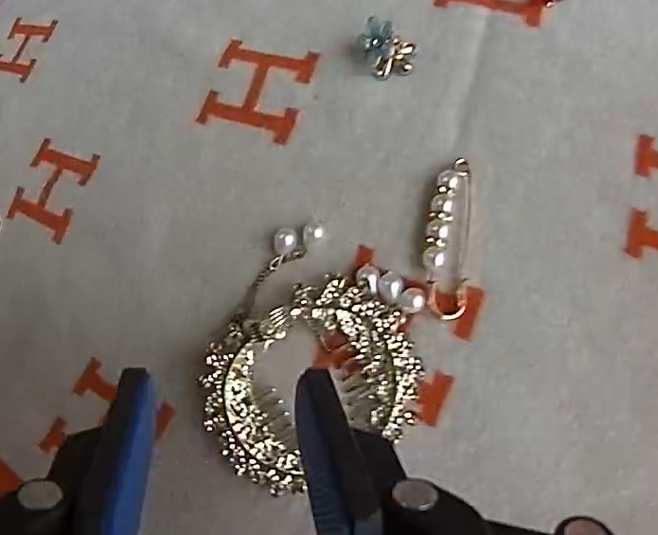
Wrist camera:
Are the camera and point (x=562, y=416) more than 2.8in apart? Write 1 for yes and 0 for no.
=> 1
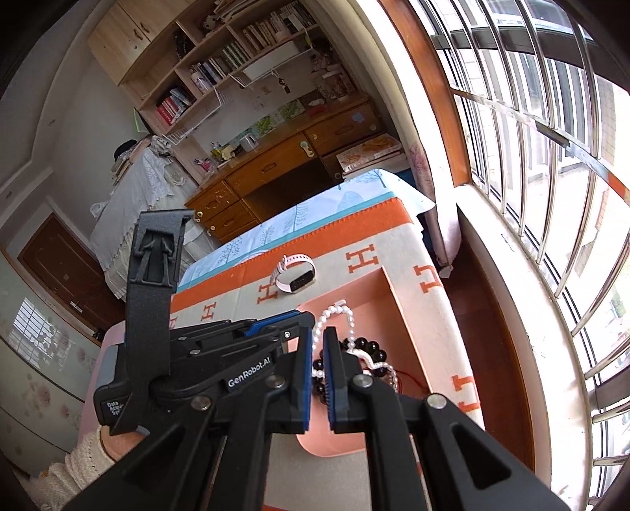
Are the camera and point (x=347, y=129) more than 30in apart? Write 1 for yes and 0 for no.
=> 1
